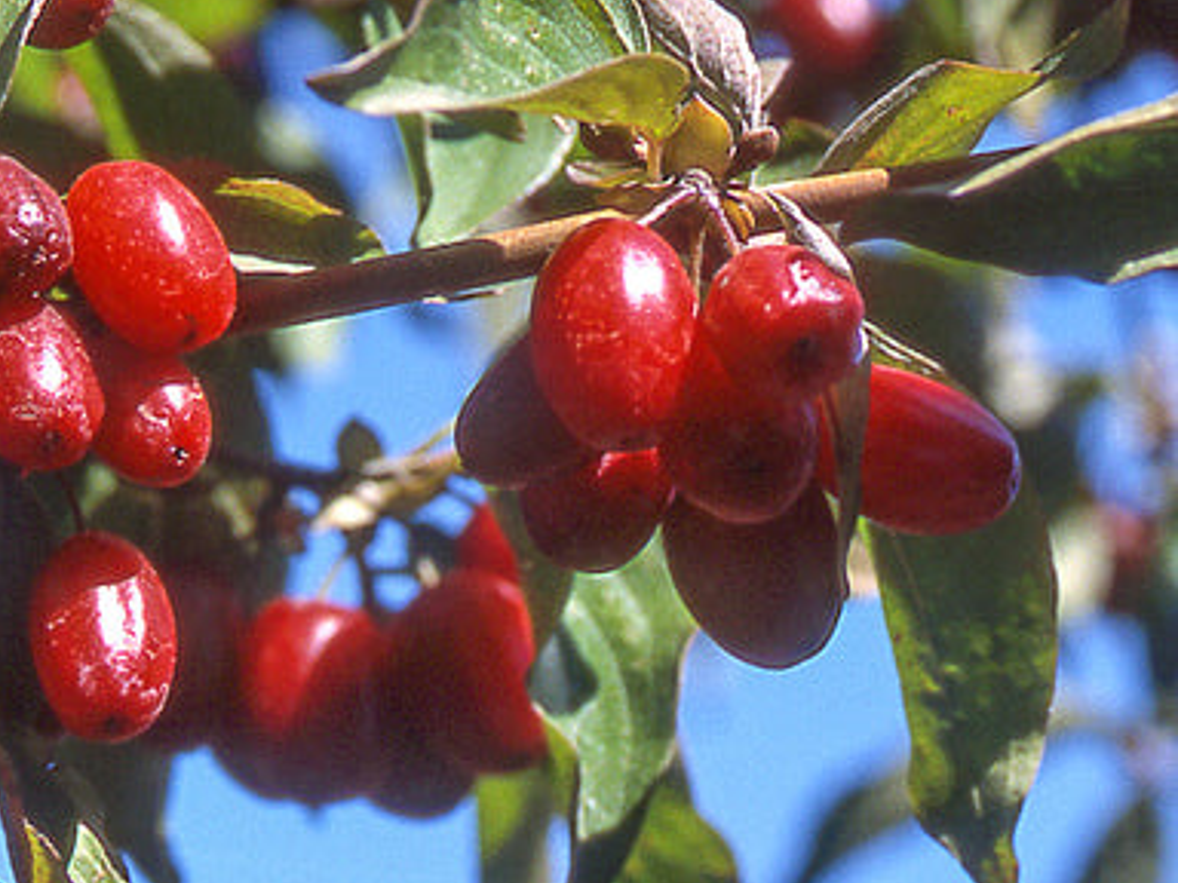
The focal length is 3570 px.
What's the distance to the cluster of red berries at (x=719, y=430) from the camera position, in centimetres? 25.0
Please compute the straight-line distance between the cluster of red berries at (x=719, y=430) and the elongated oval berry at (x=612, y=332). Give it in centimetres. 1.1
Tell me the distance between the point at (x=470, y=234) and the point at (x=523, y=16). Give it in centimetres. 1.6
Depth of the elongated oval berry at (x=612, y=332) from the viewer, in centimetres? 24.6
